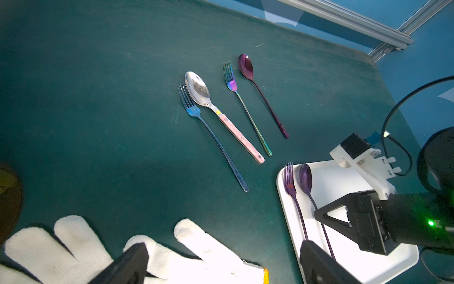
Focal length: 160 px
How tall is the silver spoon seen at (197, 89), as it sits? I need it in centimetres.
2.7
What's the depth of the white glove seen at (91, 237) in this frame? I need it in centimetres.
18.6
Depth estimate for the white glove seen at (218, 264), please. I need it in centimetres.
21.5
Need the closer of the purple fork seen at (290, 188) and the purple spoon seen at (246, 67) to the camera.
purple fork
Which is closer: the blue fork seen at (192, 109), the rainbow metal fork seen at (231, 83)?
blue fork
